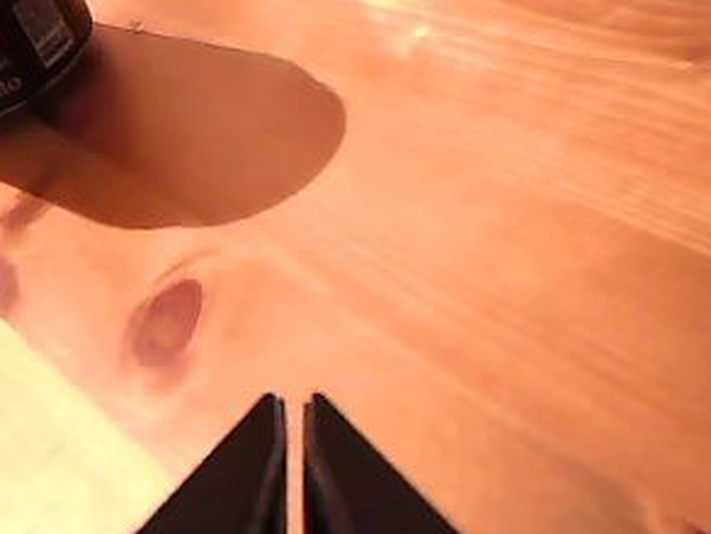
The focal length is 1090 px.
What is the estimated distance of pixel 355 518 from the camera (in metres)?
0.100

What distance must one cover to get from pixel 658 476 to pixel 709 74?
0.328ft

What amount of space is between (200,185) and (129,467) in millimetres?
80

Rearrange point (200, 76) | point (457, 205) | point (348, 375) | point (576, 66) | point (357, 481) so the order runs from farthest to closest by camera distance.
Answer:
point (200, 76), point (576, 66), point (457, 205), point (348, 375), point (357, 481)

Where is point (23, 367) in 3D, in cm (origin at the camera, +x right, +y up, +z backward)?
(-7.0, -2.1, -22.9)

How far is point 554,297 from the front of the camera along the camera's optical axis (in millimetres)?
203

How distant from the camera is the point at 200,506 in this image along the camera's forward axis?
101mm

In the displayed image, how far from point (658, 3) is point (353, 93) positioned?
7.4cm

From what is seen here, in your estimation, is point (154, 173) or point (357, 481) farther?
point (154, 173)

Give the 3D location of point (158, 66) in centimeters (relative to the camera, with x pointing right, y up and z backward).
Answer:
(-5.5, 5.6, -30.3)

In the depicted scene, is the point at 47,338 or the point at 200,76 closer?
the point at 47,338

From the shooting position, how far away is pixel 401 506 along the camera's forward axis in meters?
0.102

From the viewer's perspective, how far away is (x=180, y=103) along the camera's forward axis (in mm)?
287

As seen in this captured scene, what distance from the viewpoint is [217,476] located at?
0.354 ft

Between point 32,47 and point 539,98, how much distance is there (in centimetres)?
13.9

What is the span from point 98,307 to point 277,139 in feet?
0.197

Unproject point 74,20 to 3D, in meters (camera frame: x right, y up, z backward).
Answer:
(-0.080, 0.070, -0.306)

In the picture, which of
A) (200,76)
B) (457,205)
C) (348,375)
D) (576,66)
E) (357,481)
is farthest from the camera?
(200,76)

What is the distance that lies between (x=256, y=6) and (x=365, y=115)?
74 mm

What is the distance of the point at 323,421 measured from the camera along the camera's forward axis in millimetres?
123

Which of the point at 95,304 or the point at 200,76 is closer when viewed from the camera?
the point at 95,304

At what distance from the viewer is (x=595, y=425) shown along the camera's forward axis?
182 millimetres

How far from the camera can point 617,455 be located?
0.177 m
